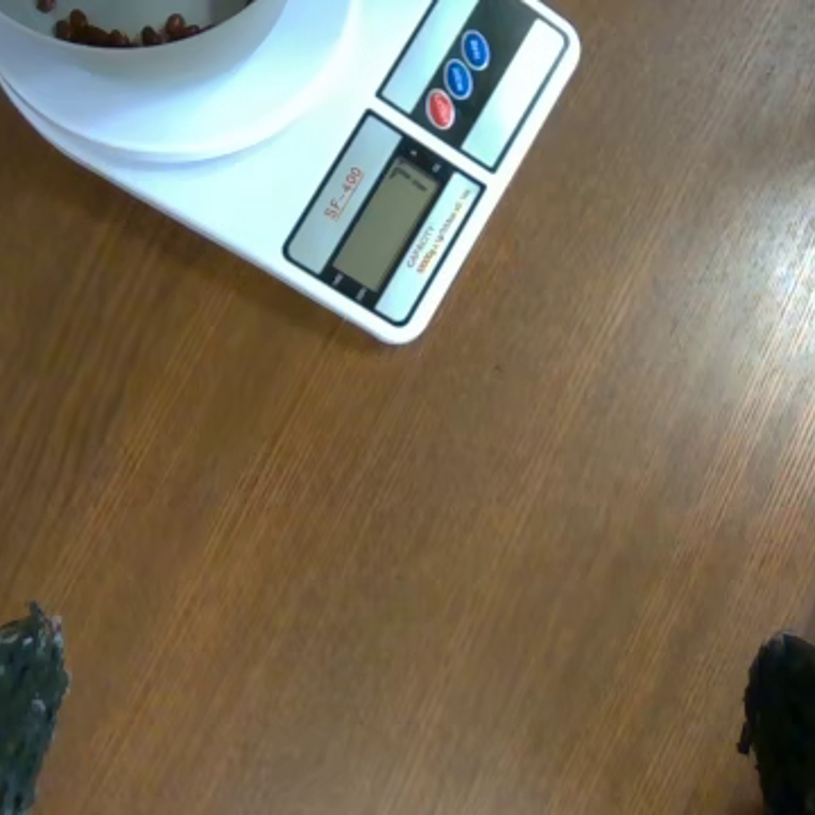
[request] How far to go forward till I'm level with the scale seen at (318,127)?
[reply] approx. 23cm
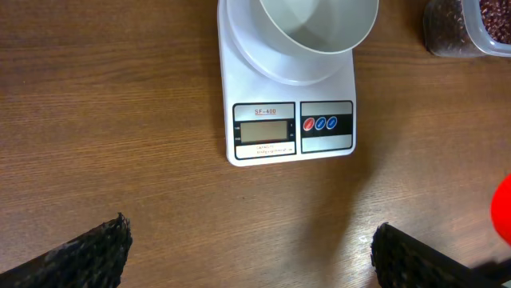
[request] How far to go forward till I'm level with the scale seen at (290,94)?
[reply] approx. 20cm
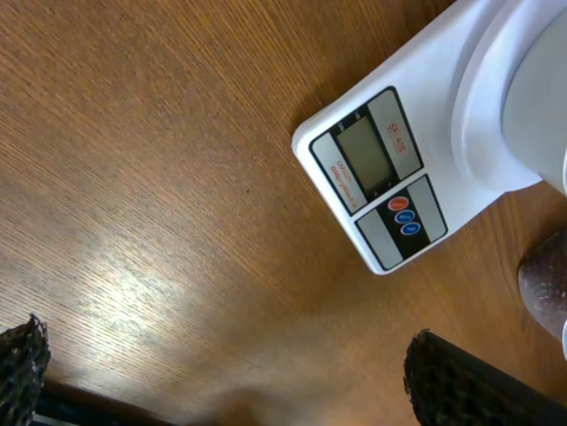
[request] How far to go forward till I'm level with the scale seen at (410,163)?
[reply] approx. 16cm
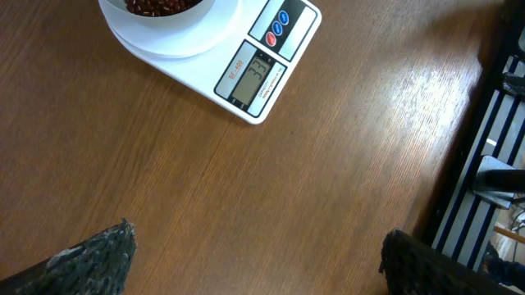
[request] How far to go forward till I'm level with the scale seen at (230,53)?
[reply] approx. 23cm
